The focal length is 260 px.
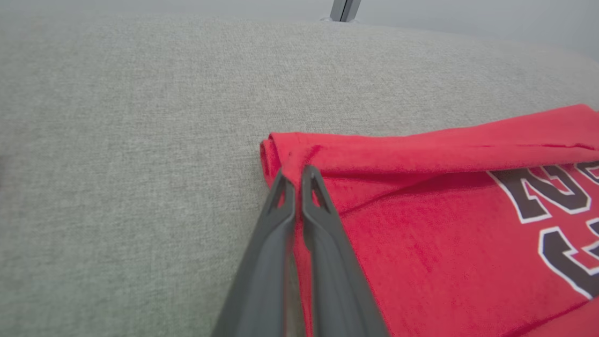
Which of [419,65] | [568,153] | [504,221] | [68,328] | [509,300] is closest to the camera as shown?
[68,328]

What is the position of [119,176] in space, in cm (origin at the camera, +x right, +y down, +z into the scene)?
(-8.9, 0.4, 12.9)

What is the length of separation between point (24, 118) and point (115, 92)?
4.8 centimetres

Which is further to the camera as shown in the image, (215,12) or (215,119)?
(215,12)

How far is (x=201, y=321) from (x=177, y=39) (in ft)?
0.692

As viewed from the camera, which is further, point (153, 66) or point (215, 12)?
point (215, 12)

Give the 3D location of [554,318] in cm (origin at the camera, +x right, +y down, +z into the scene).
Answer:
(12.2, 7.2, 11.8)

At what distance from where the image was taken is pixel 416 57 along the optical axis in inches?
10.15

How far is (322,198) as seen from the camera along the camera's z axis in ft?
0.280

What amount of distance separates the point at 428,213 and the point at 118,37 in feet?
0.862

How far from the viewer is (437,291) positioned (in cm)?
11.9

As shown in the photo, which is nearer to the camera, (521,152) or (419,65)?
(521,152)

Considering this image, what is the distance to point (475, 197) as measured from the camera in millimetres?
155

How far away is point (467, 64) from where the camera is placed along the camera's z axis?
268mm

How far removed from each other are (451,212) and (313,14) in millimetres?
556

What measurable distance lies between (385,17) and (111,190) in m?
0.672

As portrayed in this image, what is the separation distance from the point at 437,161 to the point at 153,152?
153mm

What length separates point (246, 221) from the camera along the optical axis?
0.126m

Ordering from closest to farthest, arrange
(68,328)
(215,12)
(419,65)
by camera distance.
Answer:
(68,328)
(419,65)
(215,12)

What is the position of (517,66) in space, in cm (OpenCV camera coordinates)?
(25.7, -12.0, 29.1)

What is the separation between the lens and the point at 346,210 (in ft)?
0.437

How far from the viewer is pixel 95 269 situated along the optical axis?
0.344ft

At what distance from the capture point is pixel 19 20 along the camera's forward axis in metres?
0.210
